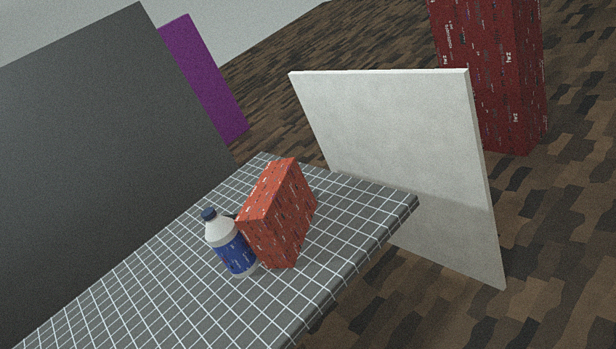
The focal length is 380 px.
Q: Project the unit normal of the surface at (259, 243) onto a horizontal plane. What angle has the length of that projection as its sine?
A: 90°
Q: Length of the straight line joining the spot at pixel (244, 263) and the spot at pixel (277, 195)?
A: 17.1cm
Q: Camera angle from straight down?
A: 59°
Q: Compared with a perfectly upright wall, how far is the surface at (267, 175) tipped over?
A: 90°
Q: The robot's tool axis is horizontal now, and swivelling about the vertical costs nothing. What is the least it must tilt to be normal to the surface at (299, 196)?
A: 0°
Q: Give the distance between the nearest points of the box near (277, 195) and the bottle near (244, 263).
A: 2.4cm
